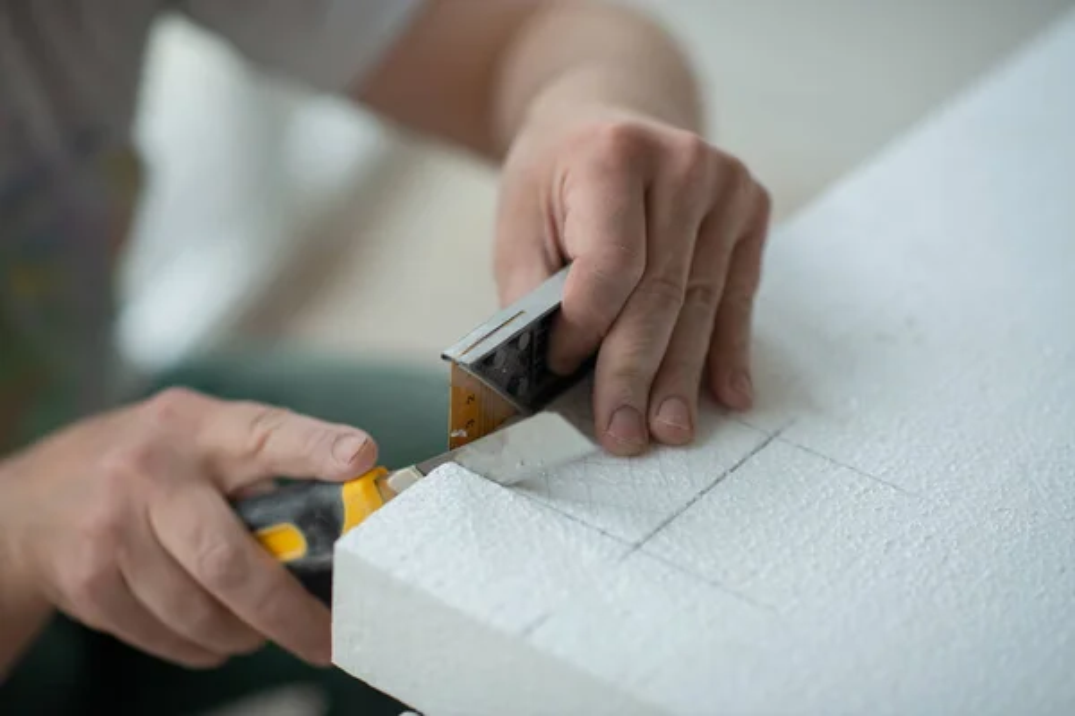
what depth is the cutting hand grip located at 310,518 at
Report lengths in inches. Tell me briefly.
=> It's roughly 23.3 inches from the lens.
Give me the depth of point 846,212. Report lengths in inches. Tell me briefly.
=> I'd estimate 29.6 inches.
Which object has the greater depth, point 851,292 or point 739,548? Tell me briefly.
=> The more distant is point 851,292.
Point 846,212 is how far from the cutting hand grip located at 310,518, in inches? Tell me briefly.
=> I'd say 11.0 inches.
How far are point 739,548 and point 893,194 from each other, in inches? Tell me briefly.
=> Around 10.5 inches.
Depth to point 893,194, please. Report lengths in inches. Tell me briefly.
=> Close to 30.1 inches.
